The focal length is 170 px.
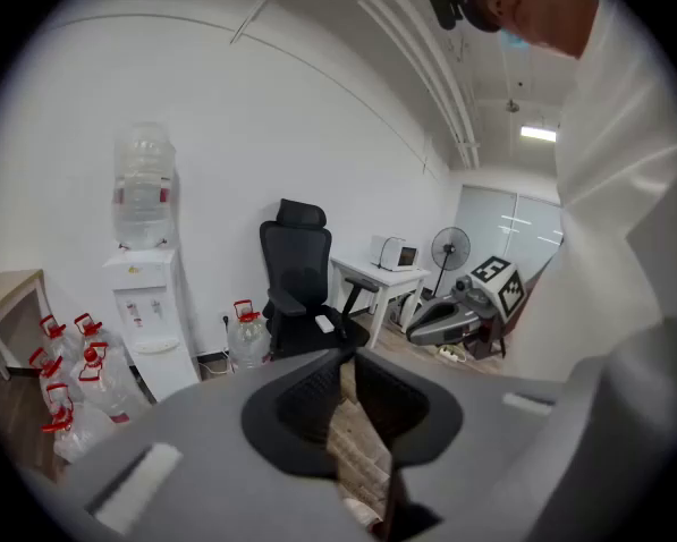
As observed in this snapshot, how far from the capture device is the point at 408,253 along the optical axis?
1.41m

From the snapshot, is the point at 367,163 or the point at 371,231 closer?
the point at 367,163

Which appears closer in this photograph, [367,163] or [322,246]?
[322,246]

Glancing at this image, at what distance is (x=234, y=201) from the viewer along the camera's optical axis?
0.84 meters

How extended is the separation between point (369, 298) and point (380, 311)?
93.8 cm

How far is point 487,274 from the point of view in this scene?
20.7cm

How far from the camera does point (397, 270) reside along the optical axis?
4.441 ft

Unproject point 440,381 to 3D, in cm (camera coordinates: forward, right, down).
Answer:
(6.2, 4.5, 4.9)

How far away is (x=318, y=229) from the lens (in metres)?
1.18

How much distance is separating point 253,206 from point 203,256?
40.6 centimetres

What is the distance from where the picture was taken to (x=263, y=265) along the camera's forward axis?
1.08 metres

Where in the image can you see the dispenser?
(152, 319)

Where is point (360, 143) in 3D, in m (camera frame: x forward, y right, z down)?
(1.257, 0.183, -1.093)

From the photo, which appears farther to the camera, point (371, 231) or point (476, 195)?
point (476, 195)

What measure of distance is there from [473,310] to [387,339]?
172.4 cm

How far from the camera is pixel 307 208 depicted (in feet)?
3.59

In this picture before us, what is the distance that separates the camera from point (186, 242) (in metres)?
0.73

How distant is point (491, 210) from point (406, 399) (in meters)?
3.70
